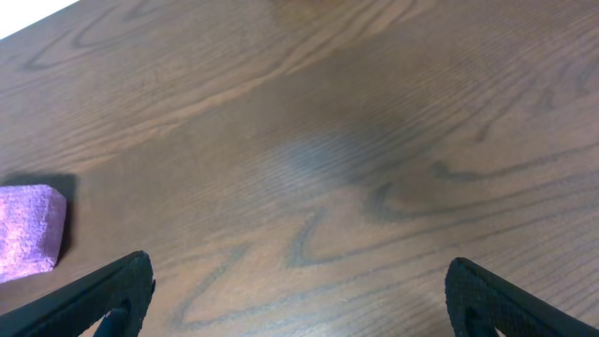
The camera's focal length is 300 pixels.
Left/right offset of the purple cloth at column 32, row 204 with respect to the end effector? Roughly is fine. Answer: 30 centimetres left
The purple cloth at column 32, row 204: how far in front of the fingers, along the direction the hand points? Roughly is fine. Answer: 22 centimetres
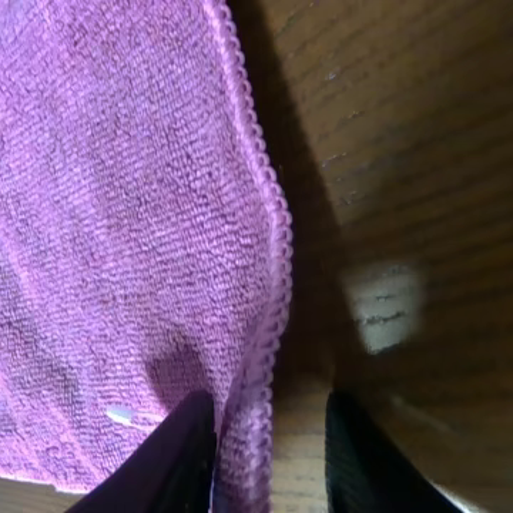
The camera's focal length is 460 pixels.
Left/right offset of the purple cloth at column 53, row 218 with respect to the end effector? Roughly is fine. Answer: 6 centimetres left
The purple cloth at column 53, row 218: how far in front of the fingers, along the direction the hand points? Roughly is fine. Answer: 5 centimetres
